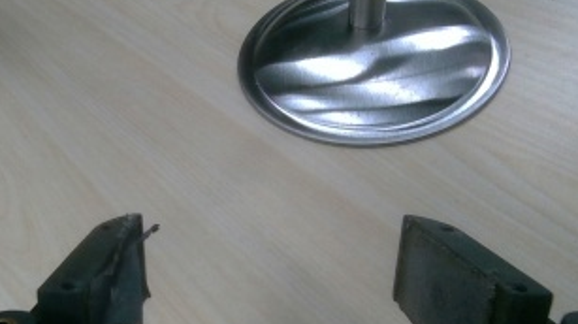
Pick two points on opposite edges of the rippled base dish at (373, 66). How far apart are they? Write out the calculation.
Real size ≈ 14.2 cm
Opposite edges: (240, 66), (507, 66)
Size in pixels = 507 - 240 = 267 px
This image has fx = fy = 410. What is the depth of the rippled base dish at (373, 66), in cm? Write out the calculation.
Depth = focal length * real size / size in pixels = 410 * 14.2 / 267 = 21.8 cm
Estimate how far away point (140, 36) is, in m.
0.290
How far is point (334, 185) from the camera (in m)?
0.196
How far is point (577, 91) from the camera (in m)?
0.197
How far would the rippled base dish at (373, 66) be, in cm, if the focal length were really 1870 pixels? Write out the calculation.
Depth = focal length * real size / size in pixels = 1870 * 14.2 / 267 = 99.5 cm
